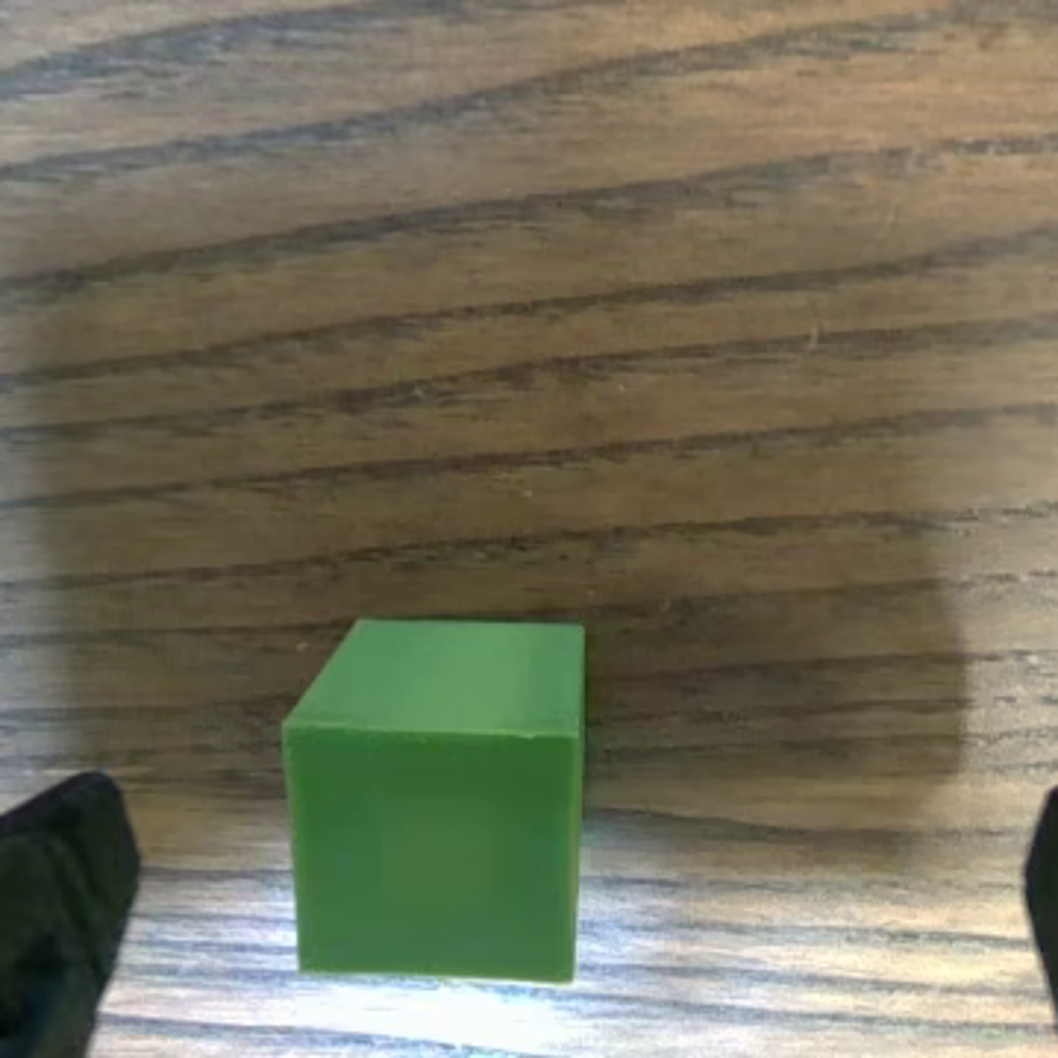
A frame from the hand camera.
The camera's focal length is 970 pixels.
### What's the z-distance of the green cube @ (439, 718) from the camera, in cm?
roughly 9 cm

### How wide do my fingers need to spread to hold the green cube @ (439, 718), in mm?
roughly 26 mm

